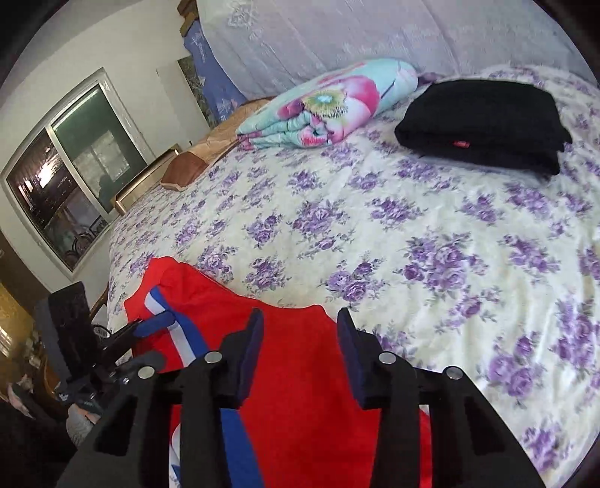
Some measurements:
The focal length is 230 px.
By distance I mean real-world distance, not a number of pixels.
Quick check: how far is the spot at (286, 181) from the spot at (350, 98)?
22.6 cm

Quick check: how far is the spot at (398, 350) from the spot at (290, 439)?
9.8 cm

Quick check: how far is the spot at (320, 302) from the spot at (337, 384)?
8.2 cm

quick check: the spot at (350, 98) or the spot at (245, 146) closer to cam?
the spot at (350, 98)

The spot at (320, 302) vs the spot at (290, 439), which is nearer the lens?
the spot at (290, 439)

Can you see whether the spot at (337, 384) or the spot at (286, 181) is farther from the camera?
the spot at (286, 181)

